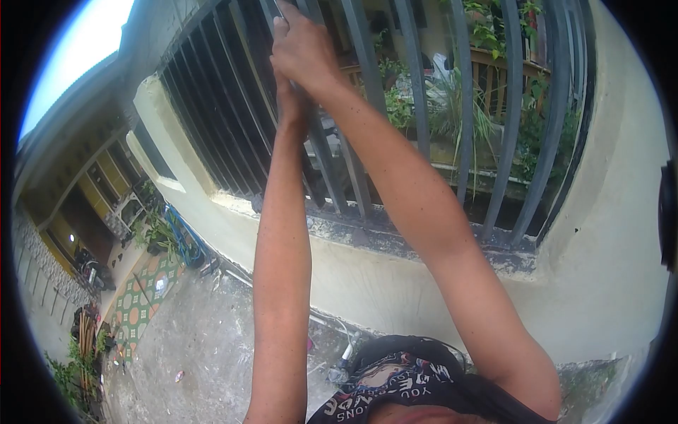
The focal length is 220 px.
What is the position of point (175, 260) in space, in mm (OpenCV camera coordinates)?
(-2542, 678, 2494)

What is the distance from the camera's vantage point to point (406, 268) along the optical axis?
43.6cm

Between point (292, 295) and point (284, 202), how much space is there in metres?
0.123

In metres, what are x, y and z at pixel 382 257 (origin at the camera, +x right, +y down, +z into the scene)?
(0.079, 0.089, 0.451)

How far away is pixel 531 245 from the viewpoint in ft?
1.032

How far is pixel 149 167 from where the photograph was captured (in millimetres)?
1579

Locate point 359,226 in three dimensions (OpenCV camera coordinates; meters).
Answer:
(0.033, 0.025, 0.501)

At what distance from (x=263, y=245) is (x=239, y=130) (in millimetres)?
345

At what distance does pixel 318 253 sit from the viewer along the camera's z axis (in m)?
0.582

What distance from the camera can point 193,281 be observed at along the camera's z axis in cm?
235.7

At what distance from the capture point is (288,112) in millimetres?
282

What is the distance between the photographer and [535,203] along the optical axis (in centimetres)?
24.0

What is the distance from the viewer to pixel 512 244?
0.319m

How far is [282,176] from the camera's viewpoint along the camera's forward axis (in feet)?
0.946

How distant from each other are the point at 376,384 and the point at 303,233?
295mm
